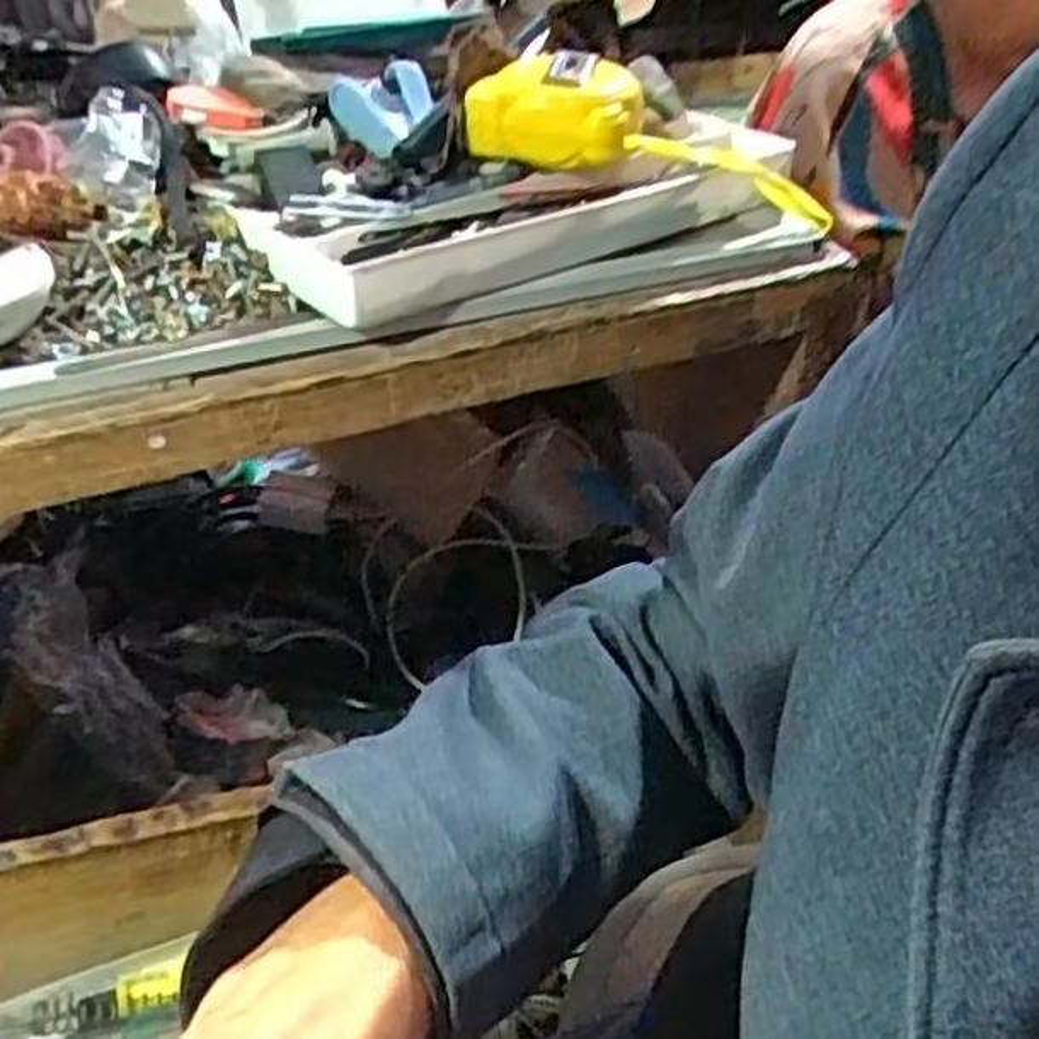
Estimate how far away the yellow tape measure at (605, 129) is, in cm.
54.9
